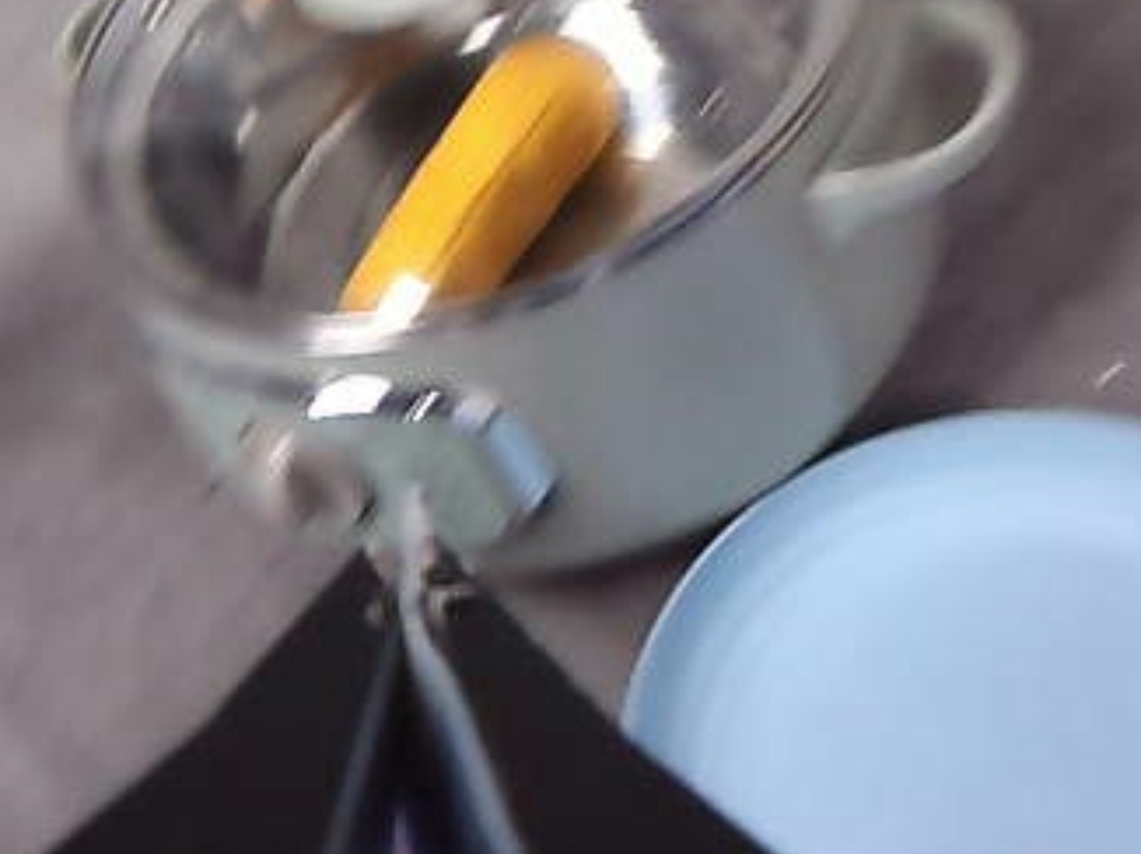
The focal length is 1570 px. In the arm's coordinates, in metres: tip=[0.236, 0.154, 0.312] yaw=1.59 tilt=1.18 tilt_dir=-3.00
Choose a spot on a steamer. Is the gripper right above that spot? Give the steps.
Steamer: at (554, 197)
Going straight down, the gripper lands: below the image
Error right in the image ≈ -0.016 m
Error up in the image ≈ 0.293 m
Image right, in the arm's axes = (cos(yaw), sin(yaw)) = (cos(1.59), sin(1.59)) = (-0.019, 1.000)
Image up, in the arm's axes = (-sin(yaw), cos(yaw)) = (-1.000, -0.019)
Move = error right × image right + error up × image up = -0.016 × (-0.019, 1.000) + 0.293 × (-1.000, -0.019) = (-0.293, -0.022) m
Goal = tip + move = (0.236, 0.154) + (-0.293, -0.022) = (-0.057, 0.132) m
Distance to move = √((-0.293)² + (-0.022)²) = 0.294 m
Lined up (within 0.02 m)? 0.294 ≥ 0.02, so no
